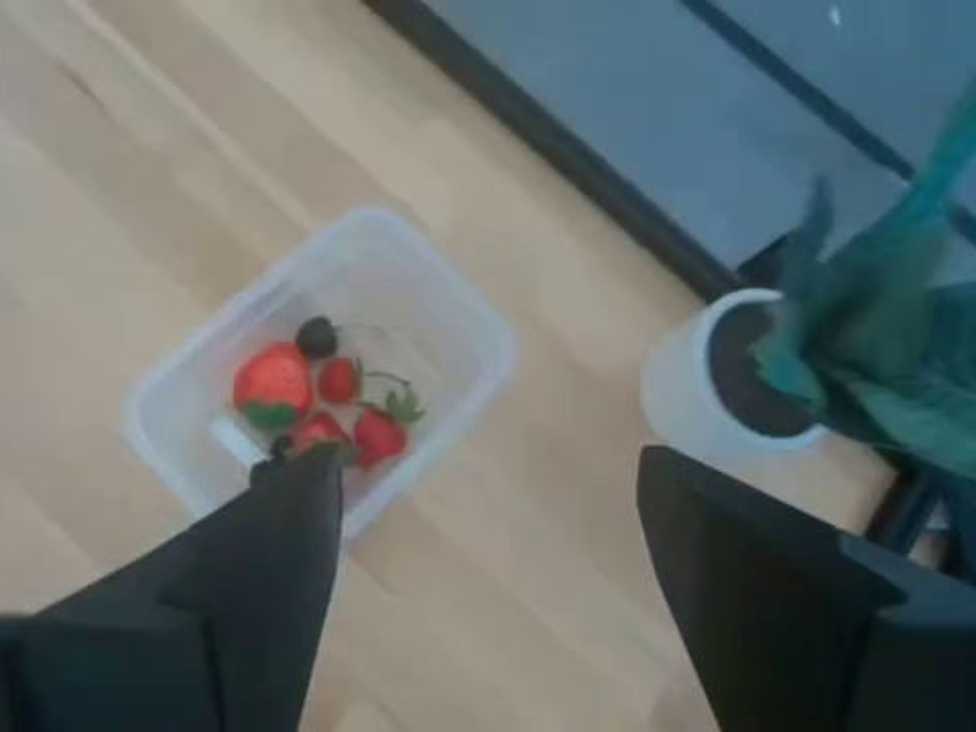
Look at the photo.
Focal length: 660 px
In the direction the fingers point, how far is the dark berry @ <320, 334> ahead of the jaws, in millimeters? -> 281 mm or so.
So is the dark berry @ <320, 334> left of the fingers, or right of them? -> Left!
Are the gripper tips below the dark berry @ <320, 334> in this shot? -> Yes.
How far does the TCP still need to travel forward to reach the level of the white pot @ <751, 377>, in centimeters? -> About 25.8 cm.
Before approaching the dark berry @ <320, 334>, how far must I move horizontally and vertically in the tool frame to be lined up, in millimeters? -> Shift 86 mm left and 66 mm down.
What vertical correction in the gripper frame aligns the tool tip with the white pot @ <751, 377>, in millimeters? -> It's 84 mm down in the gripper's frame.
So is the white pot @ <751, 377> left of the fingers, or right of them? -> Right, that's it.
